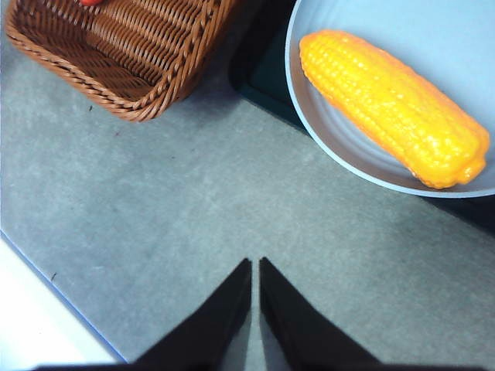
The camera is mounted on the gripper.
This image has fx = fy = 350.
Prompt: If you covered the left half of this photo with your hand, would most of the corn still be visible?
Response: Yes.

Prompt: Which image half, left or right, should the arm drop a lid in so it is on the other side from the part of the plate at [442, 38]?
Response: Left.

